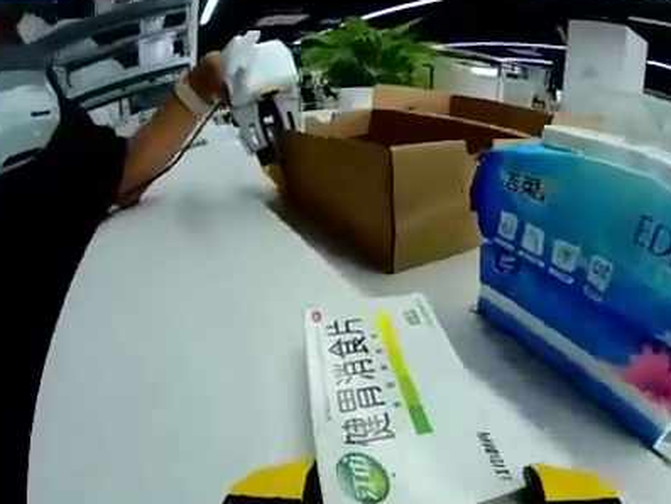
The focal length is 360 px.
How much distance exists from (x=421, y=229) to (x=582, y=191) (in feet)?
0.454

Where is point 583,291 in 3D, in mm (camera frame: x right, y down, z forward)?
(104, 14, 123)

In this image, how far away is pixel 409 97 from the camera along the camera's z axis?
525mm

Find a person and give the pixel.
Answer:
[4,202]

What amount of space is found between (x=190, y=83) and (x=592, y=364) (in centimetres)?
53.0

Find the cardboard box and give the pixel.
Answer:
(391, 181)

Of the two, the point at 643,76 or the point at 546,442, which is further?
the point at 643,76

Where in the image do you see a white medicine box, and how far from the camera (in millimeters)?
(391, 420), 105 millimeters

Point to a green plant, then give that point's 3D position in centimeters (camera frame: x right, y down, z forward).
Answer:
(376, 58), at (7.8, -50.4, 82.2)

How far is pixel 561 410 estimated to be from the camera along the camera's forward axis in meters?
0.132

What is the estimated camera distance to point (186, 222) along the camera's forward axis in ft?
1.342

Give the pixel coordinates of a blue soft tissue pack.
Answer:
[619,286]

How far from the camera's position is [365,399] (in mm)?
114

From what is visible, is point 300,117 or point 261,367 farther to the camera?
point 300,117

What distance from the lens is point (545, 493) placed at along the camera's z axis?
6.5 cm

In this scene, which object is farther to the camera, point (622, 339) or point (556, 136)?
point (556, 136)

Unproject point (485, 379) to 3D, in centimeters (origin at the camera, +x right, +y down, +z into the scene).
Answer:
(7.4, 6.3, 15.8)

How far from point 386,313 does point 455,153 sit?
14.1cm

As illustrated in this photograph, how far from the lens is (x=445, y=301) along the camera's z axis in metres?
0.220

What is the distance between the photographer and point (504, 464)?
0.084 meters

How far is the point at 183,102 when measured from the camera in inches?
17.47

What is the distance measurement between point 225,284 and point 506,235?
7.89 inches
